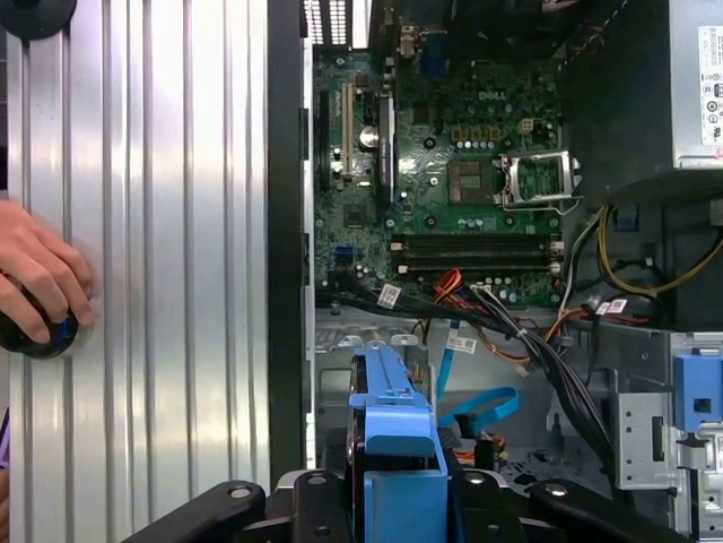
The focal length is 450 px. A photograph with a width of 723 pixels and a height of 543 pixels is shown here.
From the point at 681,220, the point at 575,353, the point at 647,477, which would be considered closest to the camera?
the point at 647,477

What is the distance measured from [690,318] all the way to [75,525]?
0.611m

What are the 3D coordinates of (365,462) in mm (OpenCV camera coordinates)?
(2, 48, 116)

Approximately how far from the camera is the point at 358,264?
1.381ft

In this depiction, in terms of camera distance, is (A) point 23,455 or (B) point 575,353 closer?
(B) point 575,353

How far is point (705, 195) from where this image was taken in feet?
1.215

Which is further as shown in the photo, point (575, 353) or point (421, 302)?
point (575, 353)

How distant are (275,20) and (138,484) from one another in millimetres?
426

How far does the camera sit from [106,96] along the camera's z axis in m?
0.441

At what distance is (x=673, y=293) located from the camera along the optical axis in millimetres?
415

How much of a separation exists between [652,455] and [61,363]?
1.639 feet

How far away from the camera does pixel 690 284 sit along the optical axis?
0.398 meters

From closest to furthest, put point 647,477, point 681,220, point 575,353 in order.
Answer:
point 647,477
point 575,353
point 681,220

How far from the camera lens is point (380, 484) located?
10.8 centimetres

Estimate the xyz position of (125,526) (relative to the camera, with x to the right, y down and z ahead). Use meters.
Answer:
(-0.227, 0.244, 0.432)

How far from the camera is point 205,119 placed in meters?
0.440

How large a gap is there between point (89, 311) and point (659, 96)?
494mm

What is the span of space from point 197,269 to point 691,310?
459mm

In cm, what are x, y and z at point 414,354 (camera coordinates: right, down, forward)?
(3.6, 5.1, 29.2)

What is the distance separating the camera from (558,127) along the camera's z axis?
0.430 m

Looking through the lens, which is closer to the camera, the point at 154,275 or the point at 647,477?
the point at 647,477

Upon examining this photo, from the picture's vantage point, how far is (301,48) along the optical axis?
10.55 inches

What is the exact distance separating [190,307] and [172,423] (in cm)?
11.5
